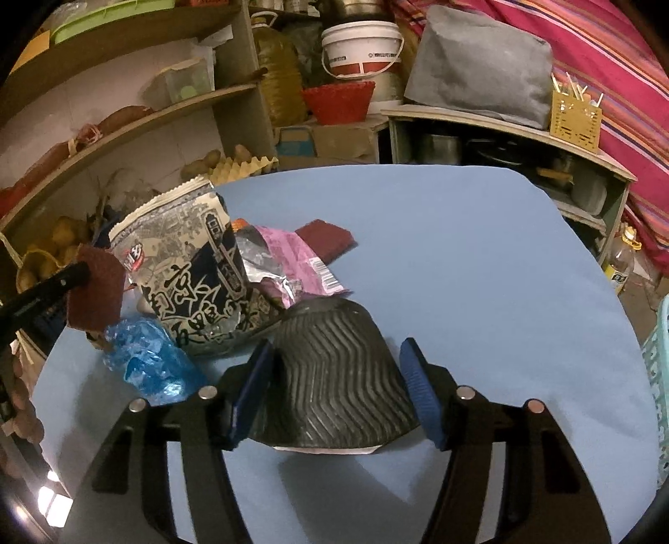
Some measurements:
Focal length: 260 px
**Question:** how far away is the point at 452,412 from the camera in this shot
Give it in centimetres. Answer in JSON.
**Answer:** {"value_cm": 6.5}

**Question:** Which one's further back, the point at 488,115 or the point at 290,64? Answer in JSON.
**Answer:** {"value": "point at 290,64"}

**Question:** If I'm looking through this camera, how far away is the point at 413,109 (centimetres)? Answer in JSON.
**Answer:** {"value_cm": 60.2}

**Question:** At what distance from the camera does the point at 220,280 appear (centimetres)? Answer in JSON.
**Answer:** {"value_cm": 14.7}

